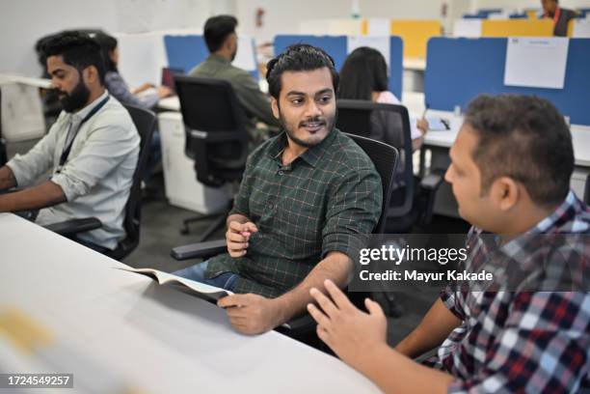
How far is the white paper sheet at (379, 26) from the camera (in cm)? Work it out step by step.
Endpoints: (367, 27), (390, 27)
True size ≈ 22.0 cm
Size in the image = 390 - 367 = 23 px
Focal length ≈ 540 px
Depth = focal length * true size / size in the image = 540 * 22.0 / 23 = 516.5 cm
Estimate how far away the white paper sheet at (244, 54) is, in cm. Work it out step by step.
Endpoints: (245, 35), (245, 70)
True size ≈ 26.2 cm
Size in the image = 70 - 35 = 35 px
Depth = focal length * true size / size in the image = 540 * 26.2 / 35 = 404.2 cm
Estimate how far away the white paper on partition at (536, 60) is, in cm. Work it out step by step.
Endpoints: (505, 63), (566, 63)
True size ≈ 30.8 cm
Size in the image = 566 - 505 = 61 px
Depth = focal length * true size / size in the image = 540 * 30.8 / 61 = 272.7 cm
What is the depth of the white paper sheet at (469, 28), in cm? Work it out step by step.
Endpoints: (453, 27), (481, 28)
True size ≈ 26.2 cm
Size in the image = sqrt((481 - 453)^2 + (28 - 27)^2) = 28 px
Depth = focal length * true size / size in the image = 540 * 26.2 / 28 = 505.3 cm
